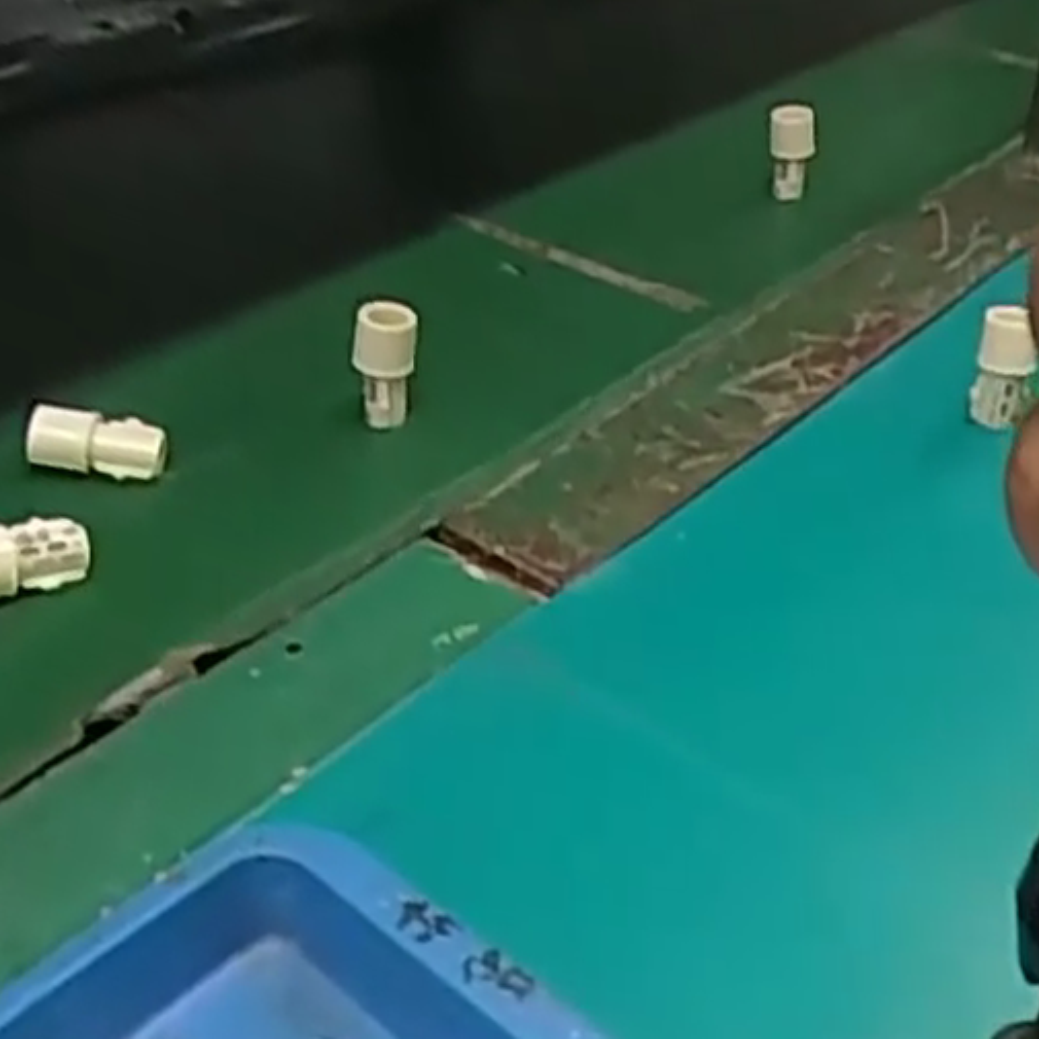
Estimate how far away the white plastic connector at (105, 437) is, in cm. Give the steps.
Endpoints: (25, 433), (167, 456)
Physical size ≈ 4.6 cm
Size in the image = √((167 - 25)² + (456 - 433)²) = 144 px
Focal length ≈ 1500 px
Distance = focal length · physical size / size in the image = 1500 · 4.6 / 144 = 47.9 cm
